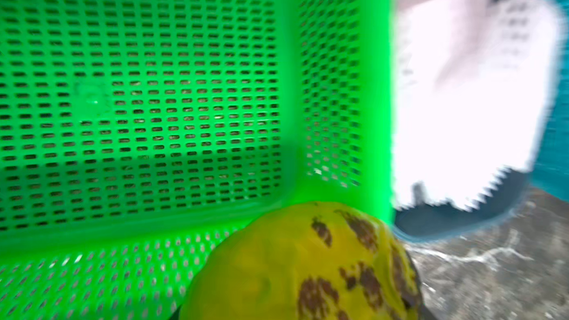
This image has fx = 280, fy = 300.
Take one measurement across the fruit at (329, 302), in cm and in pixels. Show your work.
Actual size ≈ 5.6 cm
Edges: (184, 302), (421, 302)
Size in the image = 421 − 184 = 237 px
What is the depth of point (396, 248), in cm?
7.1
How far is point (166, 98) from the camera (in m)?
0.214
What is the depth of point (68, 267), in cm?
18.2
